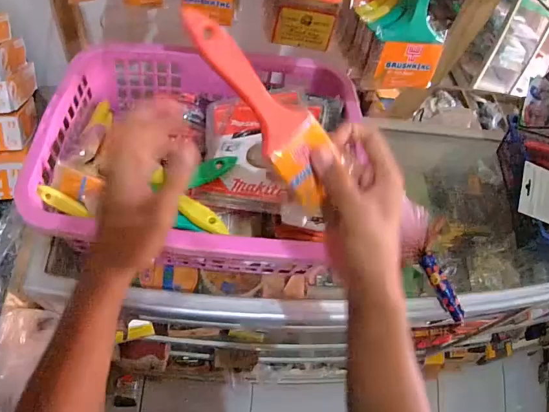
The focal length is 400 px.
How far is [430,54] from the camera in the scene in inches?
17.66

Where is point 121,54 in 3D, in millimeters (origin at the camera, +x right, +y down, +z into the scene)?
(-232, -235, 551)

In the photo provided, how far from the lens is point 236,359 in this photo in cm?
115.9

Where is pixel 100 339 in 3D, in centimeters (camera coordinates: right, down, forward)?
(-14.7, 12.4, 31.6)

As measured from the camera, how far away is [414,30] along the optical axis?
0.415 meters

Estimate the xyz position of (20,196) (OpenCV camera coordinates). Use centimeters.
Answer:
(-27.9, -0.4, 37.8)

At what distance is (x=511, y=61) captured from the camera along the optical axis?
2.192 m

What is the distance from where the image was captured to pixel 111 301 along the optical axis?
1.015 feet

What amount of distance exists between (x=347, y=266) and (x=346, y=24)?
32.7 cm

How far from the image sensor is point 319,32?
0.424m

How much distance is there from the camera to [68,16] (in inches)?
21.63

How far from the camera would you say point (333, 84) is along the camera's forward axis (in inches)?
22.53

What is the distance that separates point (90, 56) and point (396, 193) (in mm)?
472

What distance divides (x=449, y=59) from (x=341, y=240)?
0.587 m

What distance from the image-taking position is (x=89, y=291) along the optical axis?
304mm
